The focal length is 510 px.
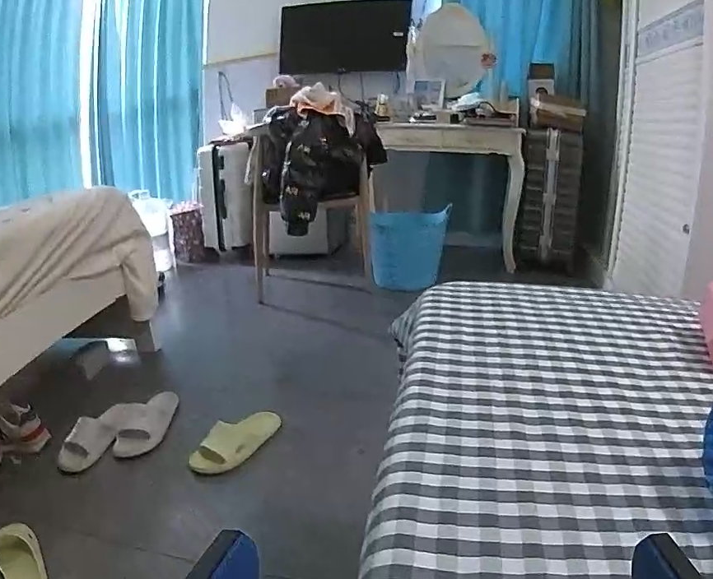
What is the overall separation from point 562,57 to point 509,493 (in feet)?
8.873

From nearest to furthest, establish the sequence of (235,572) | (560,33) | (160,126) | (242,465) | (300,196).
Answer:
(235,572) < (242,465) < (300,196) < (560,33) < (160,126)

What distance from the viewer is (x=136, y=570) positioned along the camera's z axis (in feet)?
2.491

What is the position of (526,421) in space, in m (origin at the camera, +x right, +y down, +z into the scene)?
(0.106, 0.081, 0.296)

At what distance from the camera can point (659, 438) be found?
267 millimetres

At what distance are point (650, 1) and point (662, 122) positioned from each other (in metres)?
0.556

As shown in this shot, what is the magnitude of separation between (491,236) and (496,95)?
767 millimetres

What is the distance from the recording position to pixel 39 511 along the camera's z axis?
0.904m

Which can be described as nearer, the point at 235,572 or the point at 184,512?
the point at 235,572

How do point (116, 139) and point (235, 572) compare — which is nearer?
point (235, 572)

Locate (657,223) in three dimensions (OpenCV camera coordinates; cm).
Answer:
(92.5, -25.1, 139.7)

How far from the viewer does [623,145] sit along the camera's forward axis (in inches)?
71.51

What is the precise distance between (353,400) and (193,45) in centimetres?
273.5

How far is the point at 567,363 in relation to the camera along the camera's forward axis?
369mm

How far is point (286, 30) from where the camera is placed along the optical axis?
2.612 m

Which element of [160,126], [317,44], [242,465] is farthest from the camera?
[160,126]

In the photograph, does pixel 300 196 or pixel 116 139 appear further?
pixel 116 139

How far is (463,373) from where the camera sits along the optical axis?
360 millimetres

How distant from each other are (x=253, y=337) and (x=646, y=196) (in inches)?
55.89

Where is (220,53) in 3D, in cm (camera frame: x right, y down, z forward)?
(-87.8, -148.4, 284.2)

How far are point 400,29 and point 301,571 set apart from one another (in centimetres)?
257.2

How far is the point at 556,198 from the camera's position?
7.252 ft

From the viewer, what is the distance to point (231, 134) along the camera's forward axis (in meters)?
2.649
